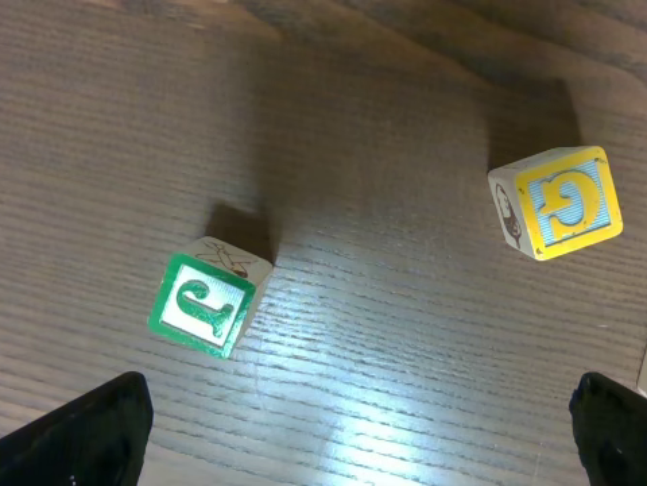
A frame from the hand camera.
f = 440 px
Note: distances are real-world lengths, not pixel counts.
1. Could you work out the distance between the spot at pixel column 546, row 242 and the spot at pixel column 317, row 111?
9.3 centimetres
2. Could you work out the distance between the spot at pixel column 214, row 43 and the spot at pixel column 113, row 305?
11.1 centimetres
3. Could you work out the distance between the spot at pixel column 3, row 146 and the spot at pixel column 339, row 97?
13.1 centimetres
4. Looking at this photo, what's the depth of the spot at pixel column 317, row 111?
16.5 centimetres
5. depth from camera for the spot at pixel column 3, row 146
17.7 centimetres
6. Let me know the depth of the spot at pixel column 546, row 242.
13.6 centimetres
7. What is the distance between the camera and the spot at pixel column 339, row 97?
16.3 centimetres
